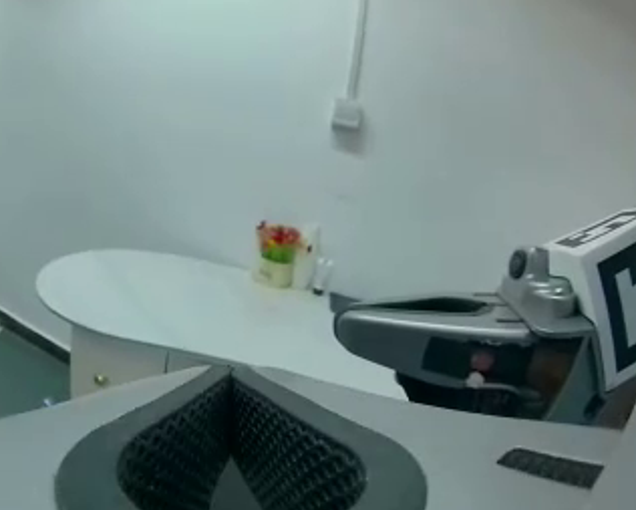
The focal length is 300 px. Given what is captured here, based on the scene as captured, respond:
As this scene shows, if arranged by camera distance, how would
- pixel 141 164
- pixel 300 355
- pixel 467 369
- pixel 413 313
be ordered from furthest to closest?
pixel 141 164 → pixel 300 355 → pixel 413 313 → pixel 467 369

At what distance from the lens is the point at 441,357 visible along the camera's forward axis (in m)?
0.16

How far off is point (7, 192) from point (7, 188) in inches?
0.83

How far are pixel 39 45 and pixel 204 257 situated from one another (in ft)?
4.42

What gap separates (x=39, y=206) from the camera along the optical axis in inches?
38.43

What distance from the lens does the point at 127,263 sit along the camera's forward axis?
0.76 metres

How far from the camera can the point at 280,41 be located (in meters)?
0.90

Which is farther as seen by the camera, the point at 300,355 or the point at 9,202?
the point at 9,202

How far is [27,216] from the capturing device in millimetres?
982

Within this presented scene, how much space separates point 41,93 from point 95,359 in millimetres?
1286

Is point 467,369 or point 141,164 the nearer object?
point 467,369

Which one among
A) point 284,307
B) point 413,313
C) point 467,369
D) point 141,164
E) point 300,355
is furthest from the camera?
point 141,164

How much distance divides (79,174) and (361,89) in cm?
114.5

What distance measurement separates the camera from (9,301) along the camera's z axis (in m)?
1.07

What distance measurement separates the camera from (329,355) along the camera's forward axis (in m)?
0.62

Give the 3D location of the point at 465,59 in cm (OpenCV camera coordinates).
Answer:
(54.1, -63.2, 92.2)

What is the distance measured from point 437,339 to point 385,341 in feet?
0.09

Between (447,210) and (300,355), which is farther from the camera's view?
(447,210)

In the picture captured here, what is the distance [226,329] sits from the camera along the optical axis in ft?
1.95

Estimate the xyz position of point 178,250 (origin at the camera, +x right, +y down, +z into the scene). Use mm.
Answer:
(-500, -7, 1021)

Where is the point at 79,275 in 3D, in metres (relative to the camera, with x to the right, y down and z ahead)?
(-0.557, 0.064, 0.577)

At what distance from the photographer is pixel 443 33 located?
90.4 centimetres

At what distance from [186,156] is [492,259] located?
111.1cm
